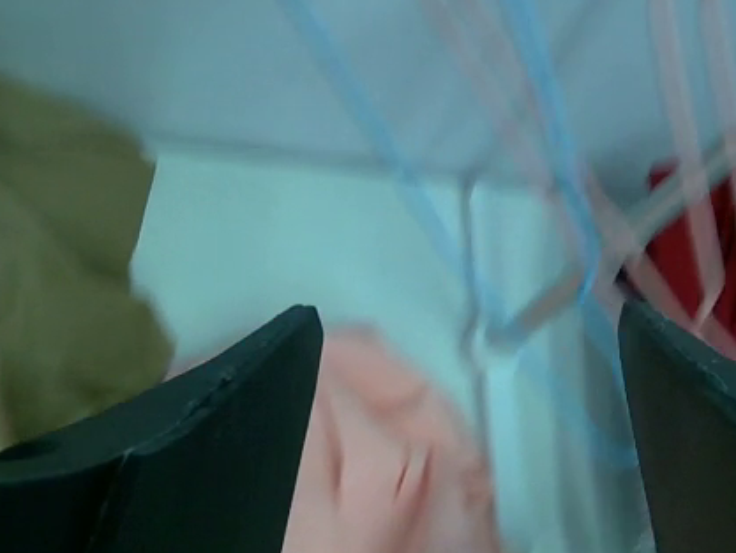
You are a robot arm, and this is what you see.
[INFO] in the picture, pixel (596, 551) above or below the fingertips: below
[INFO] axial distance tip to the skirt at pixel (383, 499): 9.1 cm
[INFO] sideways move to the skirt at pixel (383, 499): 6.5 cm left
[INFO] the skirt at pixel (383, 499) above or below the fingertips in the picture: below
